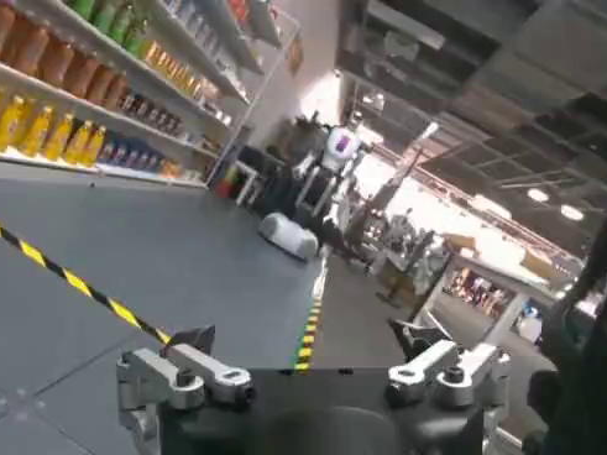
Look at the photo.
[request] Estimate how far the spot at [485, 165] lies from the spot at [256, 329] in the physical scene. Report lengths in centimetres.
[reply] About 620.0cm
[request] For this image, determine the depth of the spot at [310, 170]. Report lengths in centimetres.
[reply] About 469.7cm
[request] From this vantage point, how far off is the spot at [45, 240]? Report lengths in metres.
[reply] About 1.431m
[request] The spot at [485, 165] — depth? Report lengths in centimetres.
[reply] About 690.4cm
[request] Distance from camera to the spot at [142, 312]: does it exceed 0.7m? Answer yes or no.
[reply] Yes
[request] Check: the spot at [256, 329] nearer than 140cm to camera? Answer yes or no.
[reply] No
